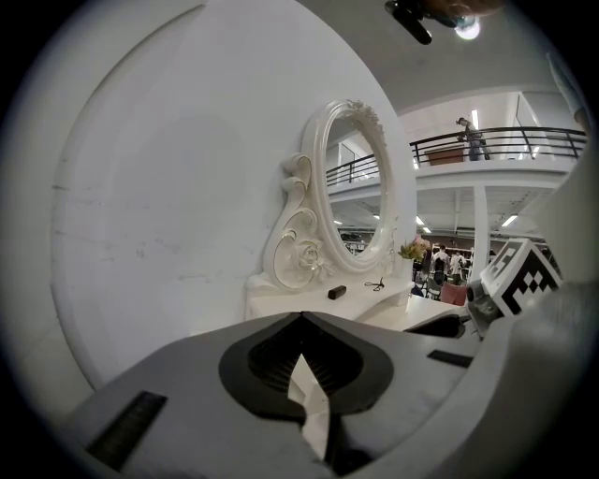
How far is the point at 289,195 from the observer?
12.93 inches

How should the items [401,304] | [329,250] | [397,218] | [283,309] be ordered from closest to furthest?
1. [283,309]
2. [329,250]
3. [401,304]
4. [397,218]

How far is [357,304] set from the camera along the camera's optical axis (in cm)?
29.7

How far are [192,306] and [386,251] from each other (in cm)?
72.7

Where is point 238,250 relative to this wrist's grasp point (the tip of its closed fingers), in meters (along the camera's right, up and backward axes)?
(-0.140, 0.030, -0.175)

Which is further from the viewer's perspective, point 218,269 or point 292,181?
point 292,181

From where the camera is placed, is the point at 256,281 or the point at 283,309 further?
the point at 256,281

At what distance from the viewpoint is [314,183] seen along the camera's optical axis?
1.056 feet

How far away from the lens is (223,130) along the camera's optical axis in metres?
0.242

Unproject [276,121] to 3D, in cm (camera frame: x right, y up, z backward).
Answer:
(-6.3, 31.4, -30.7)

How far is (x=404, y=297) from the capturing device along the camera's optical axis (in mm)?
528

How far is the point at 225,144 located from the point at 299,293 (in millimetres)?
380

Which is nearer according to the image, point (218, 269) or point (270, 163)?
point (218, 269)

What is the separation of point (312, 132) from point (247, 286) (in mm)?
418

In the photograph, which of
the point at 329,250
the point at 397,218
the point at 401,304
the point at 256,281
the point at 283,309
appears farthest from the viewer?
the point at 397,218

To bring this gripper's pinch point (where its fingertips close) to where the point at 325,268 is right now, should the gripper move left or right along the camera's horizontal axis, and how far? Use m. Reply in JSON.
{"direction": "right", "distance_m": 0.061}

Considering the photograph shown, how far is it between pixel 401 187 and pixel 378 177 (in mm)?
272

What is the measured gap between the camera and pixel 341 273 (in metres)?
0.422

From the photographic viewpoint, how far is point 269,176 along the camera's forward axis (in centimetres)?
31.3

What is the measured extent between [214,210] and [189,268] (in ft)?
0.411

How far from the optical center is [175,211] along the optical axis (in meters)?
0.211

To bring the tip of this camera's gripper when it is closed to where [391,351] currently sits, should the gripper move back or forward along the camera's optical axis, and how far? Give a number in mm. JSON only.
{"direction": "back", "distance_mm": 64}

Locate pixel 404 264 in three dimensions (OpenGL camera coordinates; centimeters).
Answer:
(60.5, -14.6, -70.3)

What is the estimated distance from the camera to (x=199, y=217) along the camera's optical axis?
23.9cm

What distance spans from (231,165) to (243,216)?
116mm

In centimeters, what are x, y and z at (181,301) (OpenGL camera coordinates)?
(-23.9, -12.6, -22.0)

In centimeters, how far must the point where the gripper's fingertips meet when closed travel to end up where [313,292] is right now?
25.9
